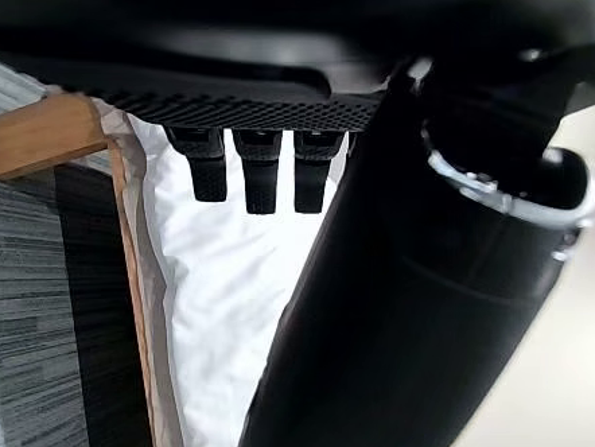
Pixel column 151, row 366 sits 0.784 meters from the camera.
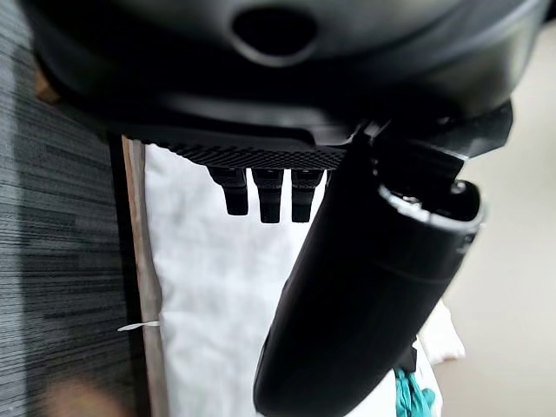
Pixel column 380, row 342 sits 0.065 meters from the camera.
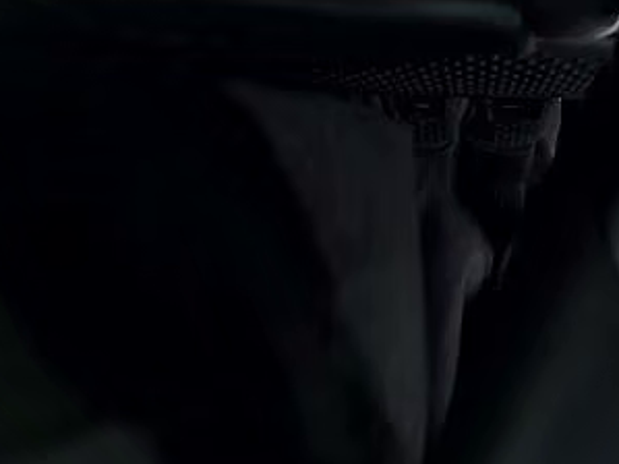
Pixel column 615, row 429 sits 0.057 meters from the camera.
